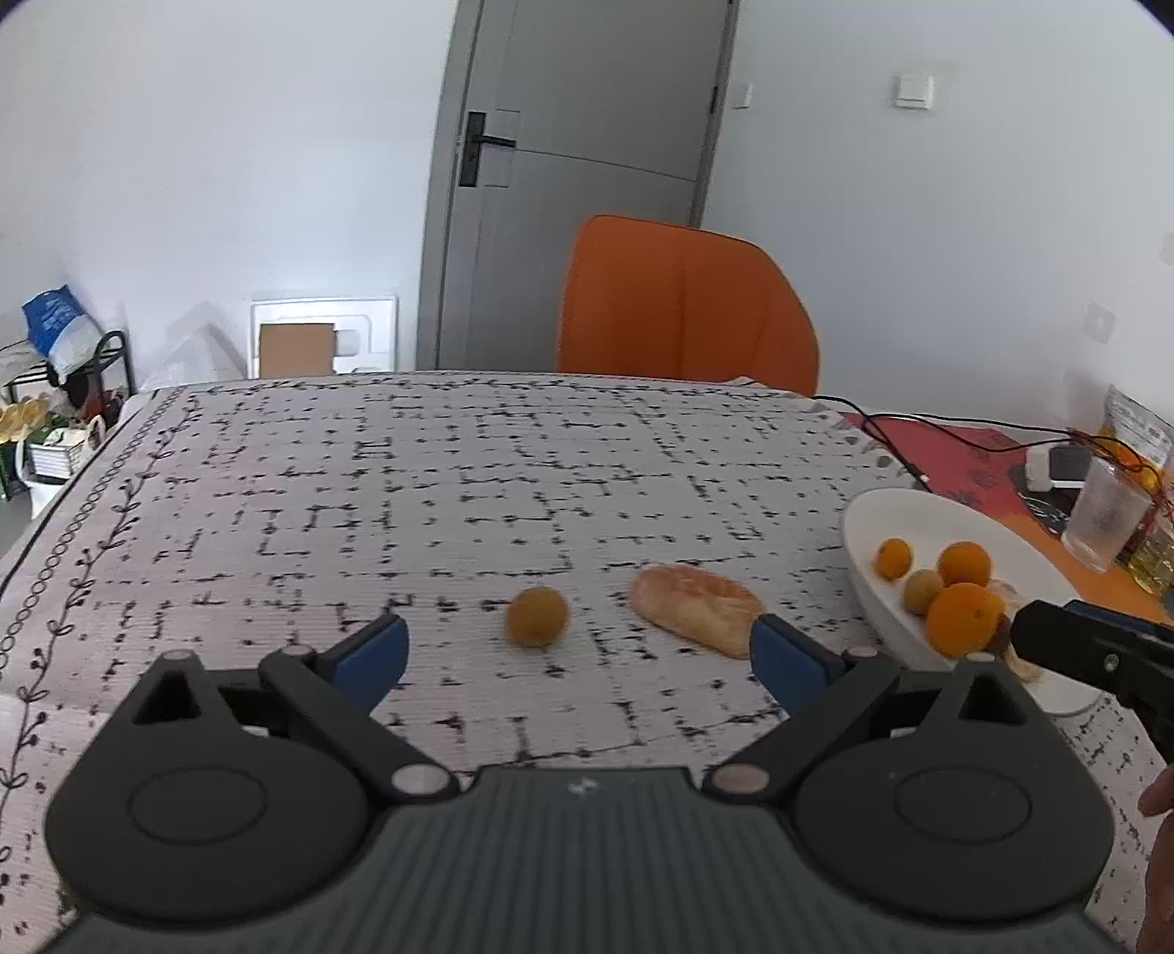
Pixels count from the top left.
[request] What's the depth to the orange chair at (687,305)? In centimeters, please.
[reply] From the viewpoint of this photo, the orange chair at (687,305) is 82.0 centimeters away.
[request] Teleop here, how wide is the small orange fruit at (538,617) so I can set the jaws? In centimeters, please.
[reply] Measured across, the small orange fruit at (538,617) comes to 2.8 centimeters.
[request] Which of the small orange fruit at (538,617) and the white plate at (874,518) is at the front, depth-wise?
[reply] Of the small orange fruit at (538,617) and the white plate at (874,518), the lower depth value goes to the small orange fruit.
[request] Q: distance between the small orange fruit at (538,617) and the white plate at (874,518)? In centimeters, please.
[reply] The segment joining the small orange fruit at (538,617) and the white plate at (874,518) has a length of 22.7 centimeters.
